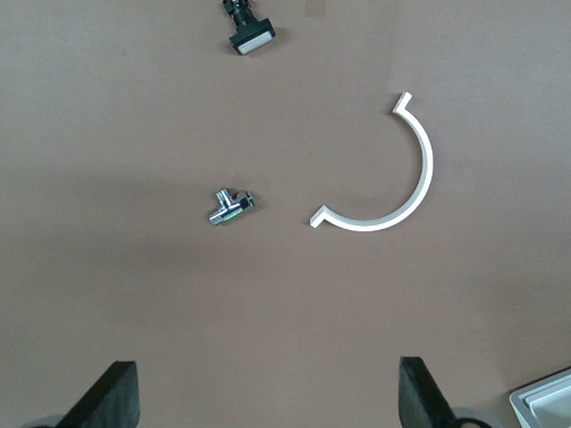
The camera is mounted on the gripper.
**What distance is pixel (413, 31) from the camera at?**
Looks like 20 in.

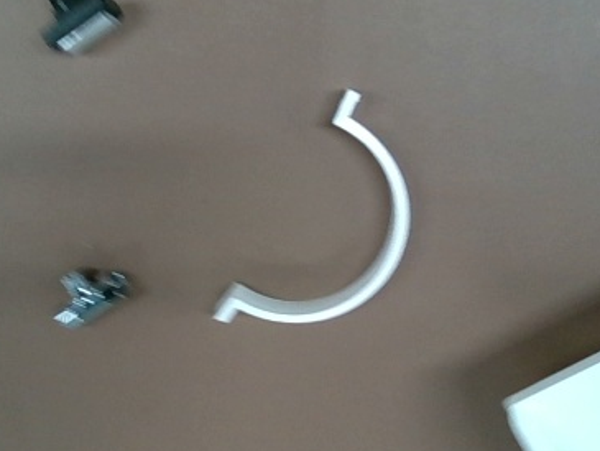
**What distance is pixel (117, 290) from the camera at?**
Looks like 19 in.

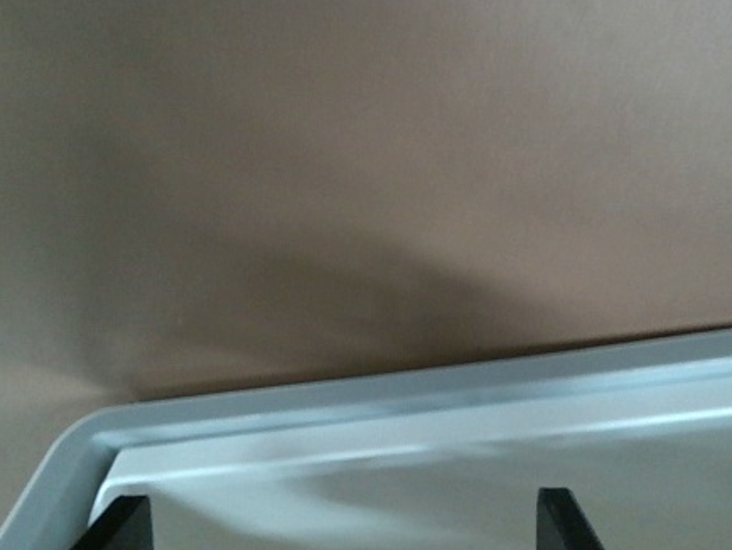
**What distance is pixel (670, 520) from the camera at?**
Looks like 7 in.

